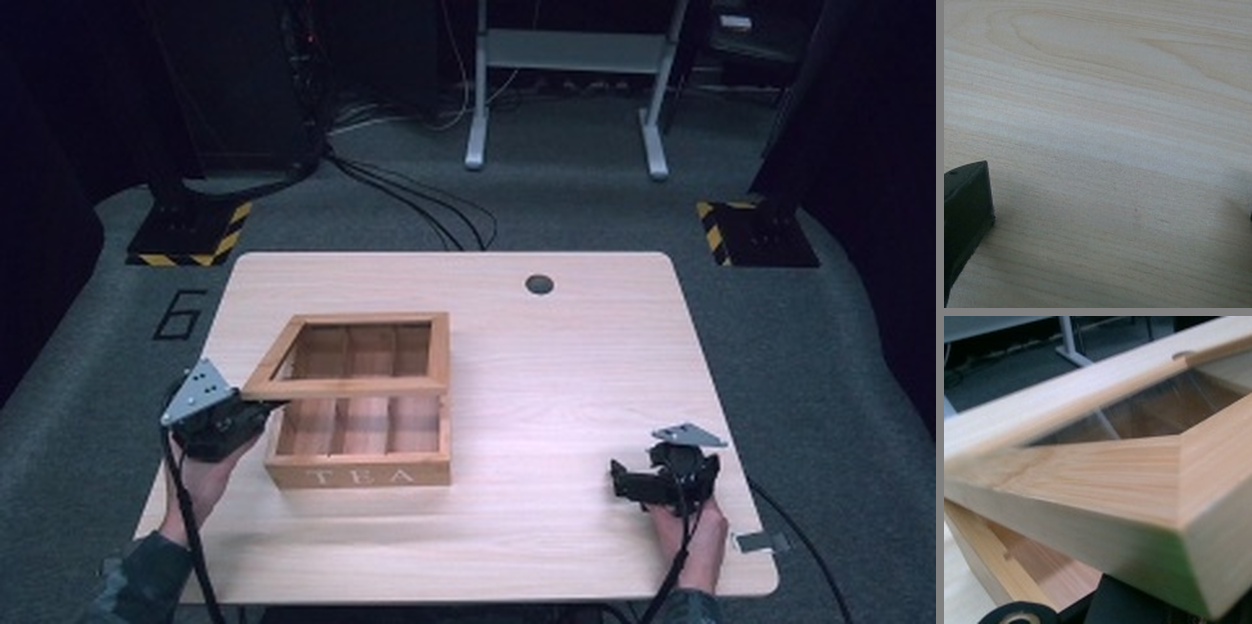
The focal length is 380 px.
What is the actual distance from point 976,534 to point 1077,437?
113 millimetres

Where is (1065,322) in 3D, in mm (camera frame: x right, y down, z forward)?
(-165, -796, 2101)

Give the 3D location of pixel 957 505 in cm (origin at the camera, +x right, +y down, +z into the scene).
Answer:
(-7.6, 2.0, 22.3)

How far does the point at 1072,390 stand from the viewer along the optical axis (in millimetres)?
497

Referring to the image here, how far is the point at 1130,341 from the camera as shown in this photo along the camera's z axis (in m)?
2.368

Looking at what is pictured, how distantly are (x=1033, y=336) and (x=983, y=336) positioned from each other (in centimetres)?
31.9

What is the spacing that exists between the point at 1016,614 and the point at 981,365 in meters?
2.386

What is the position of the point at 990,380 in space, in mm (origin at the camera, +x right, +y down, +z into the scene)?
(-557, -476, 2119)

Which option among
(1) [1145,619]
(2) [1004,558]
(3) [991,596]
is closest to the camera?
(1) [1145,619]

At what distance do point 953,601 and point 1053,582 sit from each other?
0.215ft

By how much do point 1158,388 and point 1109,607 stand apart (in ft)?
0.896

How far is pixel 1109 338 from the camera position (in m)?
2.459

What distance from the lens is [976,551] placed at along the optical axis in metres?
0.194

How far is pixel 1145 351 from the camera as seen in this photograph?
0.575 metres

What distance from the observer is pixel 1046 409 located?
46.1 cm

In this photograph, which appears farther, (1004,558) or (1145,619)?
(1004,558)

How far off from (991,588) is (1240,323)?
614mm

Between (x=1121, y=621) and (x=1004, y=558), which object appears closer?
(x=1121, y=621)

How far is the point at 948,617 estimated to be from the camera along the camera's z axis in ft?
0.830

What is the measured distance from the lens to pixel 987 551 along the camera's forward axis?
192mm

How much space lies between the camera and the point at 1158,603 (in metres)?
0.064

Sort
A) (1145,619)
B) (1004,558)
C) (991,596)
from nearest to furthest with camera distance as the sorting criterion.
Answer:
1. (1145,619)
2. (1004,558)
3. (991,596)
